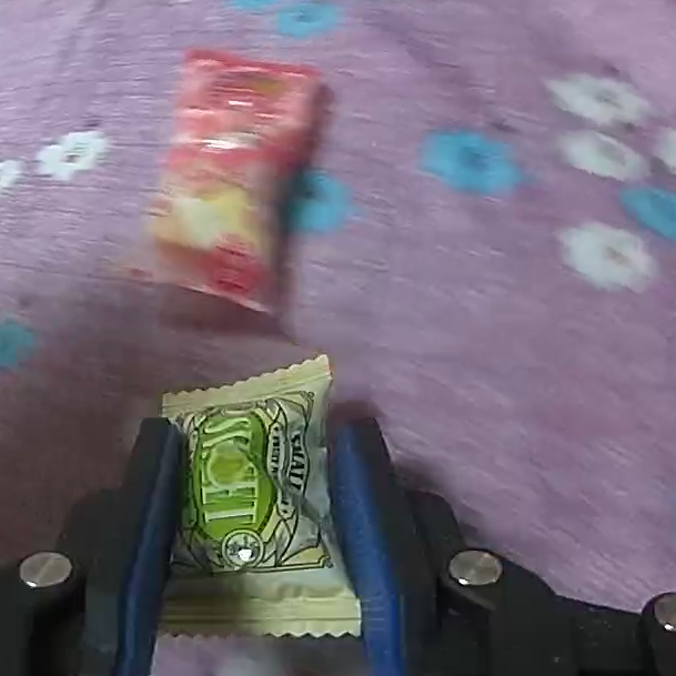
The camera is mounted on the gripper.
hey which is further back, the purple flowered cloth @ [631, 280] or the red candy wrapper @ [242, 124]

The red candy wrapper.

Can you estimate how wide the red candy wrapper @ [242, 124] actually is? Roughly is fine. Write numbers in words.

Three centimetres.

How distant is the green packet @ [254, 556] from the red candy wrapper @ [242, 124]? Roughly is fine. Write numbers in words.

Twelve centimetres.

